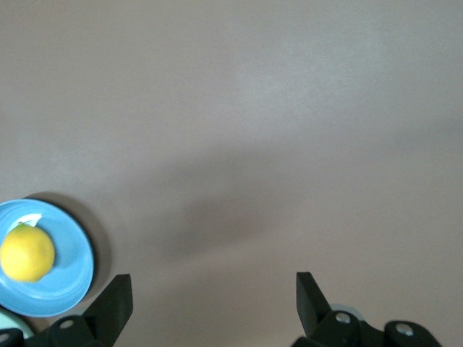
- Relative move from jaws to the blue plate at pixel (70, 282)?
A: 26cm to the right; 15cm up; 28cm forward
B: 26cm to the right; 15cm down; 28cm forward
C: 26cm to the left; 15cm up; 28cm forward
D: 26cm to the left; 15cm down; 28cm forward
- D: 26cm to the left; 15cm down; 28cm forward
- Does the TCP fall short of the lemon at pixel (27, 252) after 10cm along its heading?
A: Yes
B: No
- A: Yes
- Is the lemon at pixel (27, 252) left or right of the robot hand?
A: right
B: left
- B: left
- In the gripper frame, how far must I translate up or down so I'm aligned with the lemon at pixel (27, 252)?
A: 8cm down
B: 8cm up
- A: 8cm down
